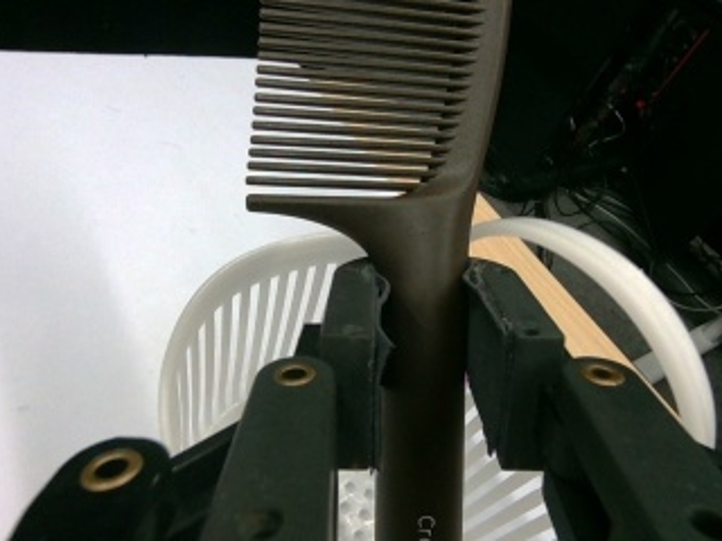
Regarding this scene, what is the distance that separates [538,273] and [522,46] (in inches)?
46.88

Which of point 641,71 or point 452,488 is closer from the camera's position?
point 452,488

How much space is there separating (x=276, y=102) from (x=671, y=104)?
174.4 centimetres

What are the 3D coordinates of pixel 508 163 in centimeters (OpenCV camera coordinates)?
(45.4, -32.9, 148.6)

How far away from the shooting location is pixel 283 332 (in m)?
0.18

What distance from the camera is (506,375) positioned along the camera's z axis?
0.242 ft

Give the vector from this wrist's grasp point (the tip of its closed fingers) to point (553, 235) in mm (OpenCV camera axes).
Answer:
(32, -15, 2)

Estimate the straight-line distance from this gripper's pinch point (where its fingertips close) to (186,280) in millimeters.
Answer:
167

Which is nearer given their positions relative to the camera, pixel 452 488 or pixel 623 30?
pixel 452 488

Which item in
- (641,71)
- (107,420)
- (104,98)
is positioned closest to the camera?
(107,420)

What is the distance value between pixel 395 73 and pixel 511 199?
4.847 feet

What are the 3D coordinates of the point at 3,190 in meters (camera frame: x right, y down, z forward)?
(-0.179, -0.040, 0.251)

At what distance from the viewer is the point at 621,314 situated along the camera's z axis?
1327mm

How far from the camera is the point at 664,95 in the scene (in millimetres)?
1499

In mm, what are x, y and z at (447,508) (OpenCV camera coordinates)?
(16, 42, 87)

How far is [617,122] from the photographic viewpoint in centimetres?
156.9

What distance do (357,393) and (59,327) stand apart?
0.620ft

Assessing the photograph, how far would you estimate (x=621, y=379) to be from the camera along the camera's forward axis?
0.07 metres

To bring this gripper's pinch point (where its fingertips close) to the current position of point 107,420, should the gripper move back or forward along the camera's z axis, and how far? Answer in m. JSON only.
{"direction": "forward", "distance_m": 0.082}

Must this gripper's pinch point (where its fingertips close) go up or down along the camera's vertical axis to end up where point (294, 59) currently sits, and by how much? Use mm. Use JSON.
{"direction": "up", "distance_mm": 46}

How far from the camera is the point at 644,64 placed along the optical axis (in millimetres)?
1454

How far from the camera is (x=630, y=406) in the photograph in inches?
2.41

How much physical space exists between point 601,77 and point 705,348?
2.763 feet

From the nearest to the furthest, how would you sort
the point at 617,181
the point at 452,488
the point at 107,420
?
1. the point at 452,488
2. the point at 107,420
3. the point at 617,181

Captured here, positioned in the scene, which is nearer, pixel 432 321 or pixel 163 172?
pixel 432 321

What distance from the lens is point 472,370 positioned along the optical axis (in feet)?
0.30

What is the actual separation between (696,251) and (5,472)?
189.6 cm
